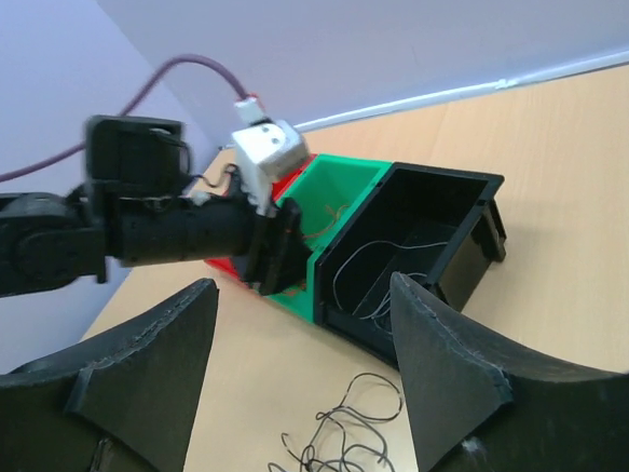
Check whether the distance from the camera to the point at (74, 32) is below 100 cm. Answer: Yes
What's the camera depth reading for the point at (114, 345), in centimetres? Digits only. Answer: 8.7
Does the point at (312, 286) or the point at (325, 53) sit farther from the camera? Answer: point at (325, 53)
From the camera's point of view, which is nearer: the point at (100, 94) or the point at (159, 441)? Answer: point at (159, 441)
